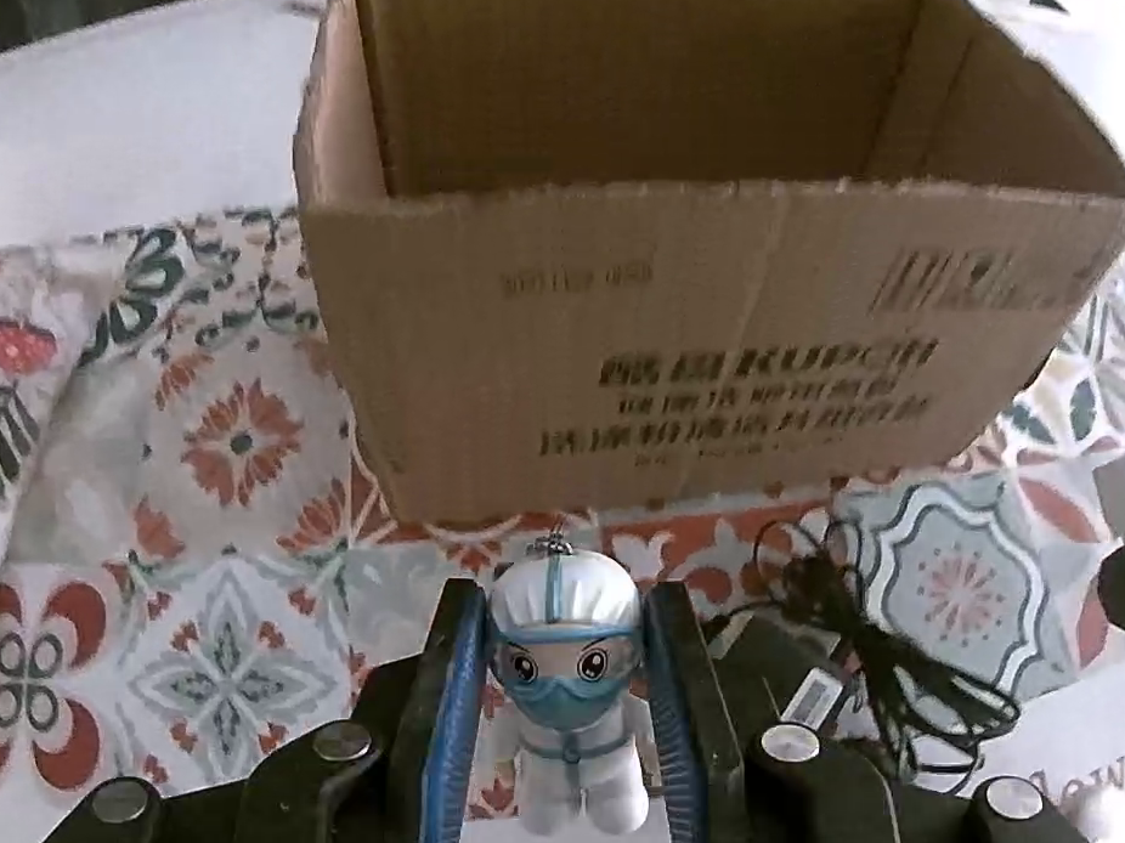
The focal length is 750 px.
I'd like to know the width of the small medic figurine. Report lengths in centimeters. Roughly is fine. The small medic figurine: about 2 cm.
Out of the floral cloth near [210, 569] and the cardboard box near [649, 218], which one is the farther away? The floral cloth sits farther back.
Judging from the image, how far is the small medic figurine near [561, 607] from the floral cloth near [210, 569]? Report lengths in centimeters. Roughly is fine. Roughly 20 cm.
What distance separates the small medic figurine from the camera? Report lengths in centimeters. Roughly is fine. I'd estimate 11 cm.
